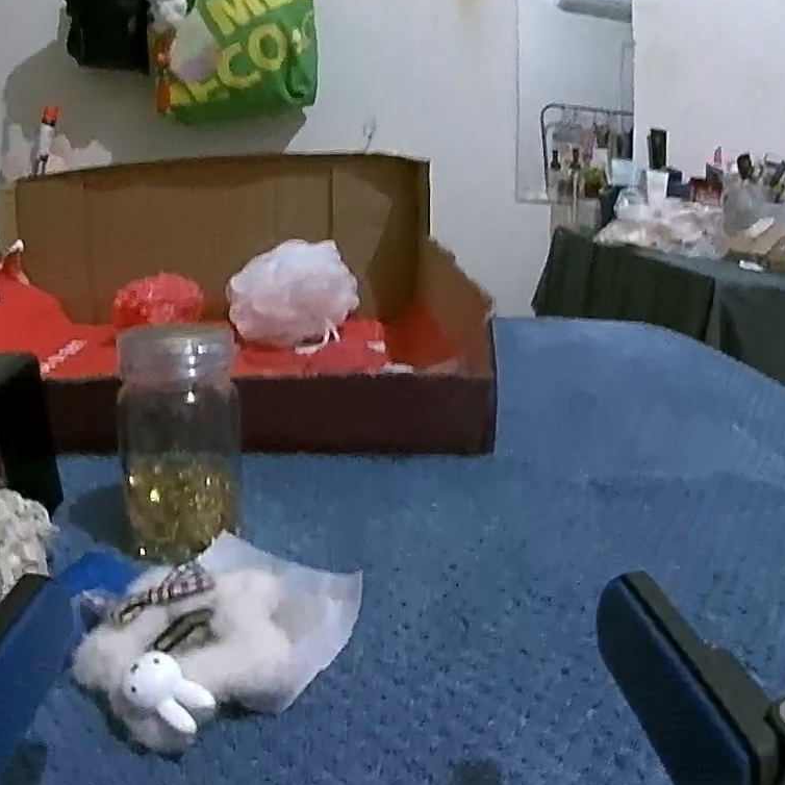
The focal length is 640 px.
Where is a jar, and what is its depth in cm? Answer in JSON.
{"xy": [176, 403], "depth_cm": 19.9}
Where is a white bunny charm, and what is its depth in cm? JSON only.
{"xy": [153, 685], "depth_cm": 13.0}
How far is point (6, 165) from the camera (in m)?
1.29
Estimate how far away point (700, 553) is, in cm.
20.3
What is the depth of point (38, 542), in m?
0.19
